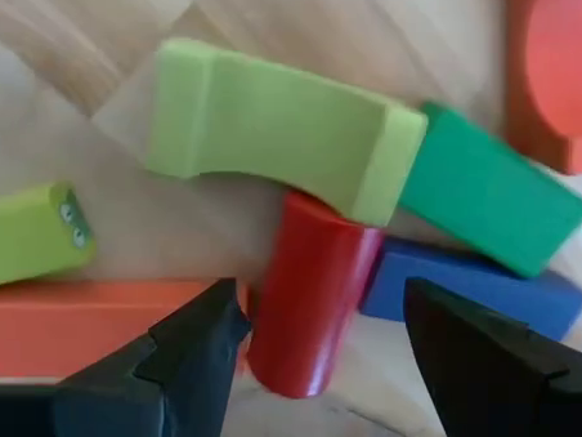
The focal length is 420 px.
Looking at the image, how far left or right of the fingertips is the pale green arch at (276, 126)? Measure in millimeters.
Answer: Something like 14 millimeters left.
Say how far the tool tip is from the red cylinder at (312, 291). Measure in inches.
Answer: About 0.3 inches.
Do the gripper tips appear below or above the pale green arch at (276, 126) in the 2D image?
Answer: The gripper tips appear below the pale green arch at (276, 126) in the 2D image.
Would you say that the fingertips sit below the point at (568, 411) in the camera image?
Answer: No.
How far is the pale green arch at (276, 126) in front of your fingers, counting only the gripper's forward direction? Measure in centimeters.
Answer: Looks like 0.6 centimeters.
